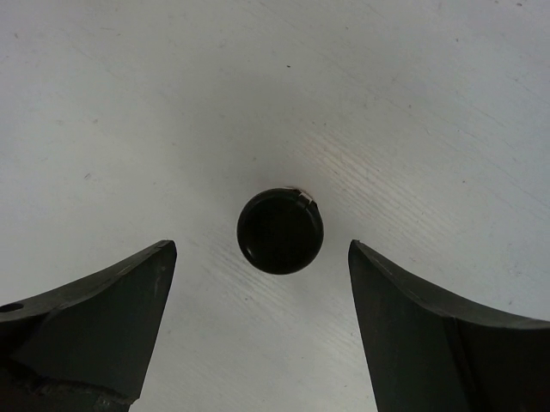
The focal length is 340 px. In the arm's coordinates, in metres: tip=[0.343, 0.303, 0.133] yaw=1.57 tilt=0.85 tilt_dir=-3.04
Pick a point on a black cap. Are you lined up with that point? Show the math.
Black cap: at (281, 230)
Spot straight below the gripper: (263, 245)
Error right in the picture ≈ 0.008 m
Error up in the picture ≈ 0.007 m
Picture right, in the arm's axes = (cos(yaw), sin(yaw)) = (cos(1.57), sin(1.57)) = (0.001, 1.000)
Picture up, in the arm's axes = (-sin(yaw), cos(yaw)) = (-1.000, 0.001)
Move = error right × picture right + error up × picture up = 0.008 × (0.001, 1.000) + 0.007 × (-1.000, 0.001) = (-0.007, 0.008) m
Goal = tip + move = (0.343, 0.303) + (-0.007, 0.008) = (0.336, 0.311) m
Length of the move = √((-0.007)² + 0.008²) = 0.011 m
Lined up (within 0.02 m)? 0.011 < 0.02, so yes
